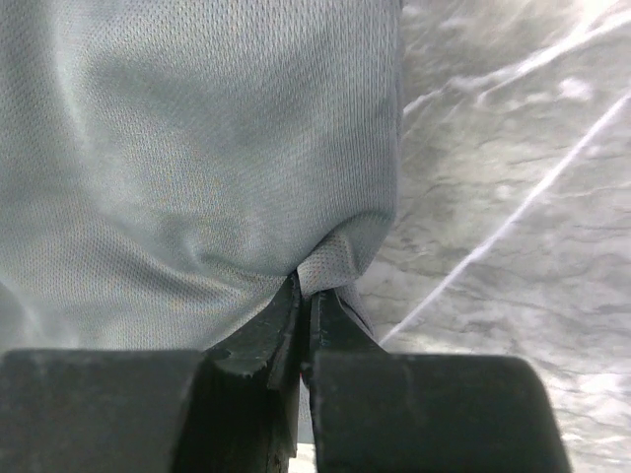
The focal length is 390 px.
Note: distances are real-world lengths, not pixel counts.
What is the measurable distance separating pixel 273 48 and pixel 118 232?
101 mm

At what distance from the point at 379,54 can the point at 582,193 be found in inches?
2.95

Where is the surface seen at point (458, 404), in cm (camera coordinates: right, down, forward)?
(1.1, 1.4, 3.1)

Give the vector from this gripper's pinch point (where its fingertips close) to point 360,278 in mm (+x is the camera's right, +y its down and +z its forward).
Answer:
(19, -2, 2)

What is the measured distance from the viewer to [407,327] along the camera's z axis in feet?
0.505

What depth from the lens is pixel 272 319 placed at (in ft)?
0.318

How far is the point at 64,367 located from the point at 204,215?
117 millimetres

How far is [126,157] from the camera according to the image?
0.142m

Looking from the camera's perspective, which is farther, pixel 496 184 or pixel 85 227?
pixel 85 227

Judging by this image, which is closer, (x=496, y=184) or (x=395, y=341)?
(x=496, y=184)

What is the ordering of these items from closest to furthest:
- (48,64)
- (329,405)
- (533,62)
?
1. (329,405)
2. (533,62)
3. (48,64)

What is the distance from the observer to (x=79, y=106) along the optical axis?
0.137 m

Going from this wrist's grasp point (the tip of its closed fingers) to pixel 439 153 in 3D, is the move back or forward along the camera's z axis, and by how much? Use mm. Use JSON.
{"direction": "back", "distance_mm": 25}

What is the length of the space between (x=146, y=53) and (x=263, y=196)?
0.189 feet

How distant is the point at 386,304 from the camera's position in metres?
0.152

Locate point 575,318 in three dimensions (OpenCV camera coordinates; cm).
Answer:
(8.8, 2.9, 13.4)

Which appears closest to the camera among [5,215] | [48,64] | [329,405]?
[329,405]

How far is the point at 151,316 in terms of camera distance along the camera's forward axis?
171mm

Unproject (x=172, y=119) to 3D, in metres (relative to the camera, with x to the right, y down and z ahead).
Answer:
(-0.052, -0.039, 0.132)

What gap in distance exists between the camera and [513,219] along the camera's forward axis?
12.6cm

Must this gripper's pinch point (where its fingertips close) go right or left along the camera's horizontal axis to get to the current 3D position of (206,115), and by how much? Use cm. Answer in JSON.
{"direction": "left", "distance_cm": 3.4}

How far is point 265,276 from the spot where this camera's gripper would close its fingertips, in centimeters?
1.8

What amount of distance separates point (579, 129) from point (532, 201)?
0.95 inches

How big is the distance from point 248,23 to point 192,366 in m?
0.107

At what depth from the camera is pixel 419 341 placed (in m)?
0.155

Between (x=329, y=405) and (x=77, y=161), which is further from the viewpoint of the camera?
(x=77, y=161)

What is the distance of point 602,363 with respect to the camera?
139 mm
